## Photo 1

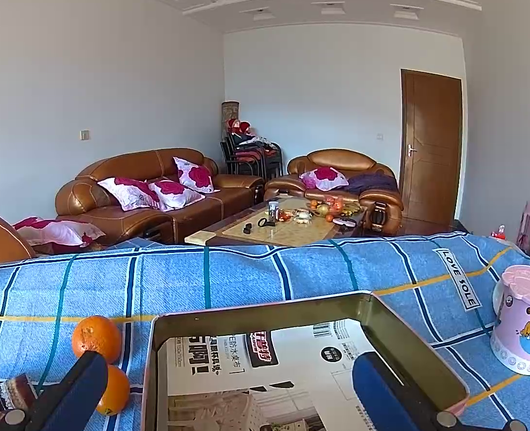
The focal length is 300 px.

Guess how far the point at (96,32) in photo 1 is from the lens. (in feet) 7.1 ft
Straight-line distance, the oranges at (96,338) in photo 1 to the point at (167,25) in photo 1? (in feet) 13.1 ft
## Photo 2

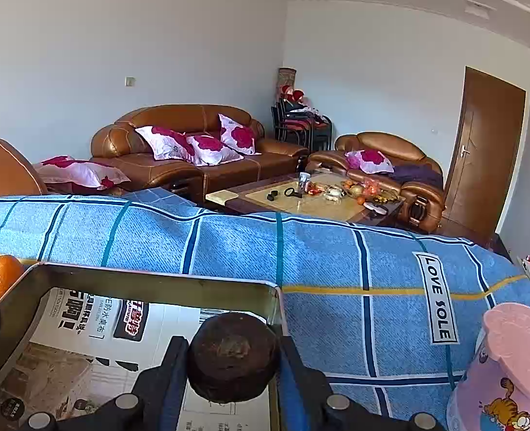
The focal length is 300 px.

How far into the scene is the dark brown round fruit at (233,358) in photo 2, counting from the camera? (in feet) 0.3 ft
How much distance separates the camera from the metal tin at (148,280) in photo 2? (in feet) 0.7 ft
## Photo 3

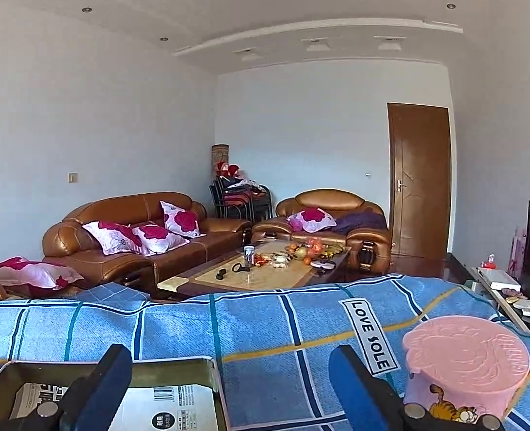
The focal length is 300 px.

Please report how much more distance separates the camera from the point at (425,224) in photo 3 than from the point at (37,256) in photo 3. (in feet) 6.1 ft
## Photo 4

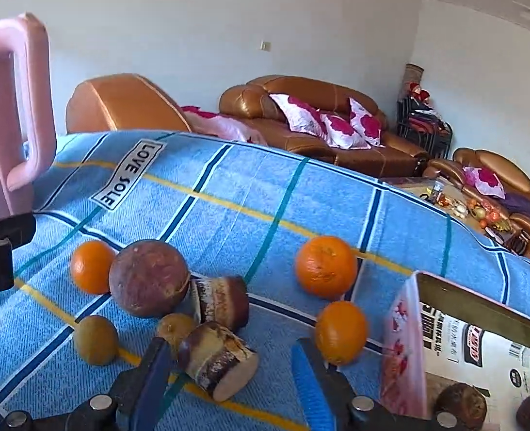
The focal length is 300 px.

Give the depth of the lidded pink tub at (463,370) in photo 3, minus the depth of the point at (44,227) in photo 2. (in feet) -0.4 ft
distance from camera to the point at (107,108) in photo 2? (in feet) 7.3 ft
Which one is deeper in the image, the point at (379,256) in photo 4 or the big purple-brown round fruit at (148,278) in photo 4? the point at (379,256) in photo 4
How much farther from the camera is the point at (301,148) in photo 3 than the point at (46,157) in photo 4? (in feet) 13.3 ft
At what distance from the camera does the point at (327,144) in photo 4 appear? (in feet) 6.7 ft
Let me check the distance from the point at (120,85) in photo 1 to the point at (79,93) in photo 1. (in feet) 1.8 ft
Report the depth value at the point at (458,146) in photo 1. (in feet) 11.7 ft
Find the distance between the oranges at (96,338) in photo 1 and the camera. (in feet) 0.7 ft
